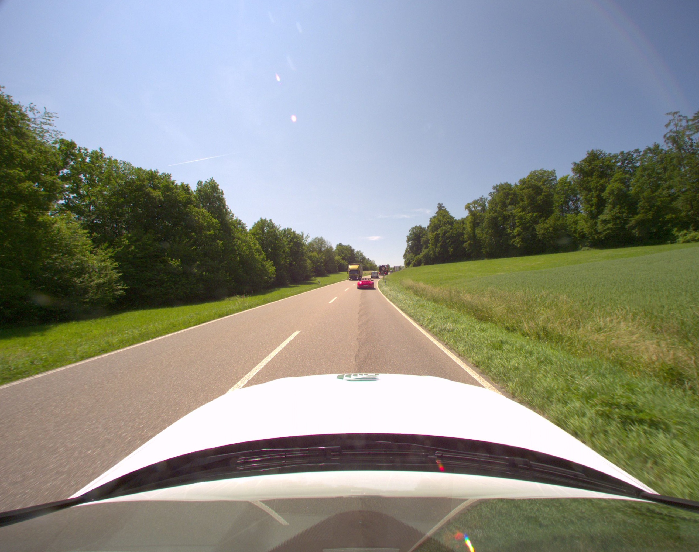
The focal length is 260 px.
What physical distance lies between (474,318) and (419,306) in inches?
86.1

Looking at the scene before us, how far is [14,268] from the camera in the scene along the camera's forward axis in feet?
62.4

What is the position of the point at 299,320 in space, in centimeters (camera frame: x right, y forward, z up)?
(-192, 917, -161)

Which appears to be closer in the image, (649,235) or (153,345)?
(153,345)

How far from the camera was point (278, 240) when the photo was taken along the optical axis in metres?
65.9

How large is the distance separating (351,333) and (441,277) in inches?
1838

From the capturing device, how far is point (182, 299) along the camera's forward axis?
33.4m

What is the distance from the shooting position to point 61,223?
23.3 meters

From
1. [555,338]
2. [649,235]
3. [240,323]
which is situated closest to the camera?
[555,338]

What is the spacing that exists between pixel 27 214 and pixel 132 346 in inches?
909

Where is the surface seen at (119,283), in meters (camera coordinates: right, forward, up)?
(-24.57, 27.29, -0.93)

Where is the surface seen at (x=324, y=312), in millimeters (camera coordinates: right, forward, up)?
(-1305, 11212, -1604)

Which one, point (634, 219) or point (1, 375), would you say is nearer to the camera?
point (1, 375)

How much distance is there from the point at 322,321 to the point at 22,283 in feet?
72.6

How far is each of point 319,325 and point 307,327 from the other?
0.45 meters

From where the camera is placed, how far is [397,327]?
788cm

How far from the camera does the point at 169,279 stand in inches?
1219

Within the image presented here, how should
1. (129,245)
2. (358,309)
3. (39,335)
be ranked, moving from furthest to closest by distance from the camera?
(129,245)
(39,335)
(358,309)

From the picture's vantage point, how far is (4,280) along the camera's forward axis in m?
16.6

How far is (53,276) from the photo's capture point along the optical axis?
20461 mm

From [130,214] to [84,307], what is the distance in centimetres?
2394

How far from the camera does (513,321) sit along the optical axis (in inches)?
363

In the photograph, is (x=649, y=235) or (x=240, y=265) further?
(x=649, y=235)
